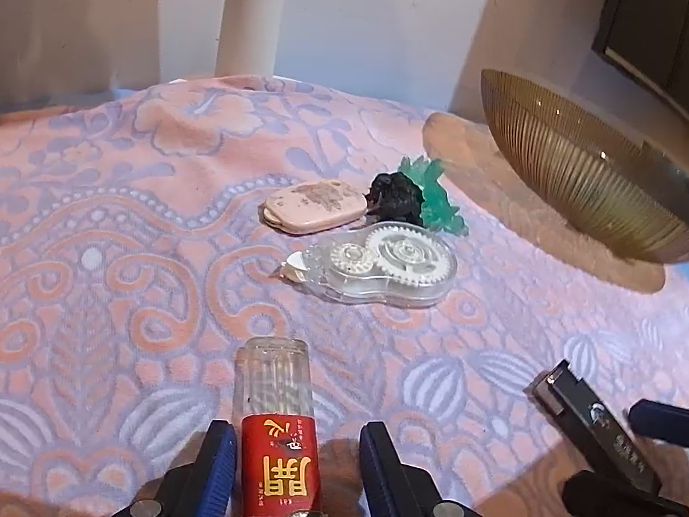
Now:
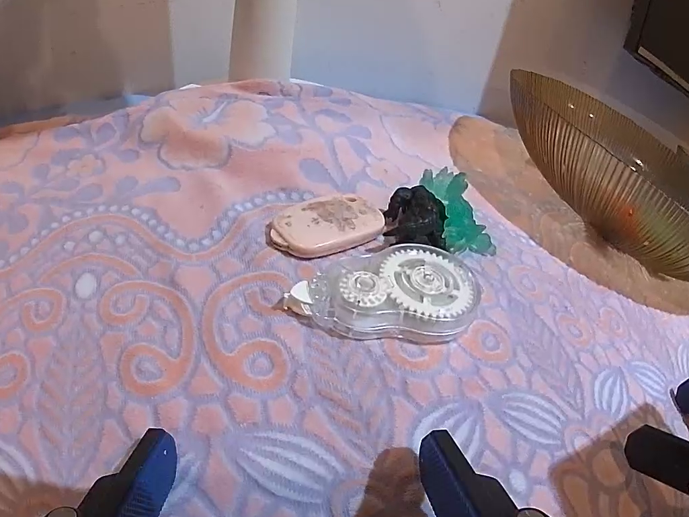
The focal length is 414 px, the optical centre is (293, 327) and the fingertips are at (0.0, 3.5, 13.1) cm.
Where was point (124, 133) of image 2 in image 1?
[117, 123]
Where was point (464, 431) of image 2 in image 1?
[448, 383]
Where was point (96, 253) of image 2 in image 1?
[99, 230]
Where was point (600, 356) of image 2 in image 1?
[568, 324]
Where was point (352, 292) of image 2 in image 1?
[342, 261]
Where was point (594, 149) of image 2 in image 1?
[561, 142]
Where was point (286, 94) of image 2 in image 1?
[270, 89]
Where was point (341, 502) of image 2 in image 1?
[343, 443]
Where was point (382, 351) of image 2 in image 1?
[370, 314]
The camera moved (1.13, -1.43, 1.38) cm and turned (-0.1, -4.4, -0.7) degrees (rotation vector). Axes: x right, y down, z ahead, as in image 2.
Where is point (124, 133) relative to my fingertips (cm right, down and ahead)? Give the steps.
In image 1: (117, 123)
Lens distortion: too large to triangulate
Depth ≈ 23.5 cm
Right of the camera ≈ -11.1 cm
Down from the camera ≈ -12.8 cm
Offset = (right, down, depth) - fingertips = (-11.1, -12.8, 23.5) - (0.0, 3.5, 13.1) = (-11.1, -16.3, 10.4) cm
Between the fingers? no
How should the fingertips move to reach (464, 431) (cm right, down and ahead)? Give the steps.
In image 1: (448, 383)
Lens distortion: too large to triangulate
Depth ≈ 13.2 cm
Right of the camera ≈ 5.9 cm
Down from the camera ≈ 3.6 cm
Offset = (right, down, depth) - fingertips = (5.9, 3.6, 13.2) - (0.0, 3.5, 13.1) = (5.9, 0.1, 0.1) cm
Between the fingers? no
